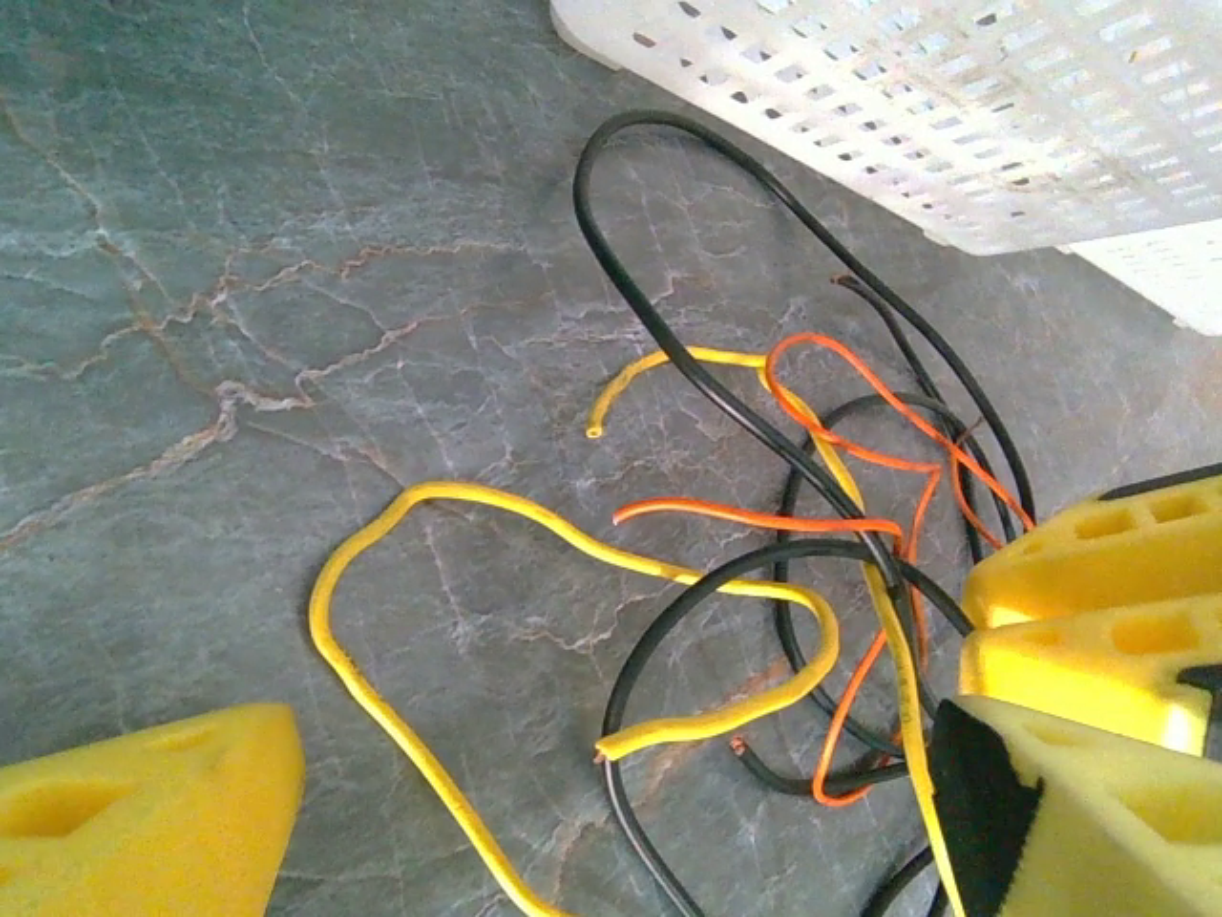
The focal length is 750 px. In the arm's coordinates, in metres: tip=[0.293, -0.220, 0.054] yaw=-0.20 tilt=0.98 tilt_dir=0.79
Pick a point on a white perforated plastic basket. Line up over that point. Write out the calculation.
White perforated plastic basket: at (1012, 125)
Going straight down, the gripper lands at: (453, 730)
Offset right in the picture ≈ 0.106 m
Offset up in the picture ≈ 0.136 m
Picture right, in the arm's axes = (cos(yaw), sin(yaw)) = (cos(-0.20), sin(-0.20)) = (0.980, -0.199)
Picture up, in the arm's axes = (-sin(yaw), cos(yaw)) = (0.199, 0.980)
Move = offset right × picture right + offset up × picture up = 0.106 × (0.980, -0.199) + 0.136 × (0.199, 0.980) = (0.131, 0.112) m
Goal = tip + move = (0.293, -0.220) + (0.131, 0.112) = (0.424, -0.108) m
Length of the move = √(0.131² + 0.112²) = 0.172 m
Lined up before moving (within 0.02 m)? 0.172 ≥ 0.02, so no
